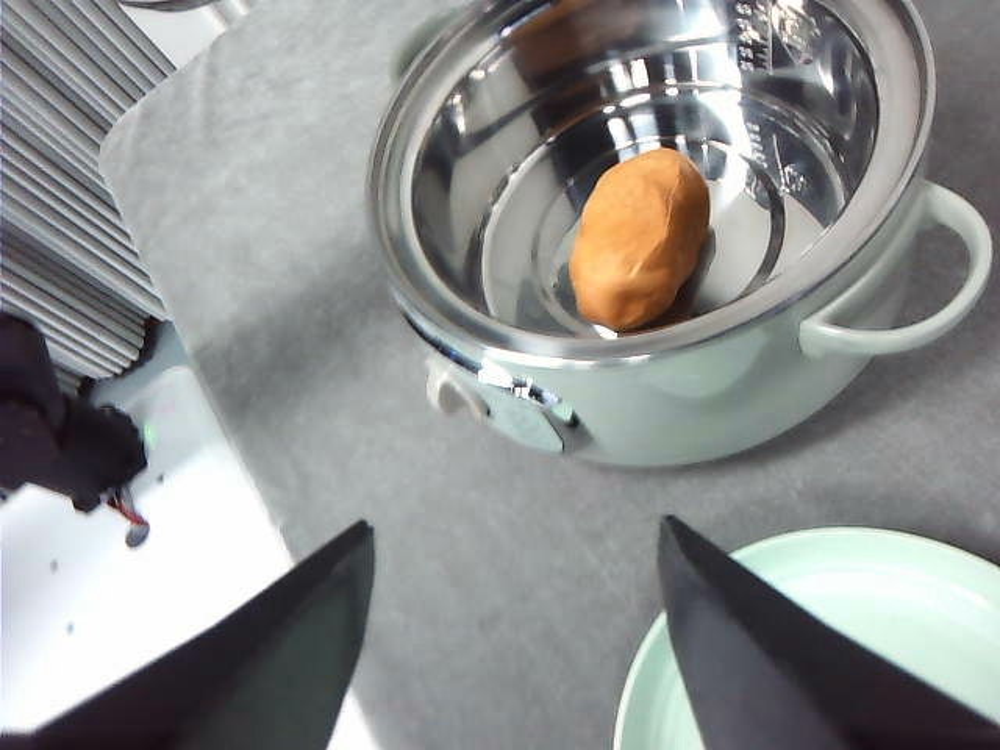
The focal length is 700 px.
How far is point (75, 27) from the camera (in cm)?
123.0
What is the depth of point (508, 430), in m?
0.334
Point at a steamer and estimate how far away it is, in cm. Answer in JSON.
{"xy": [735, 388], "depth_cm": 27.7}
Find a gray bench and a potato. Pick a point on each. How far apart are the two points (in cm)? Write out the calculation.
Gray bench: at (311, 282), depth ≈ 51.2 cm
Potato: at (638, 239), depth ≈ 31.5 cm
Offset in the image plane ≈ 20.2 cm
Depth offset = 51.2 − 31.5 = 19.7 cm
Distance = √(offset in the image plane² + depth offset²) = √(20.2² + 19.7²) = 28.2 cm
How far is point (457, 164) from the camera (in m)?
0.386
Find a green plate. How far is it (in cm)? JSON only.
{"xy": [907, 614], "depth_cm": 30.3}
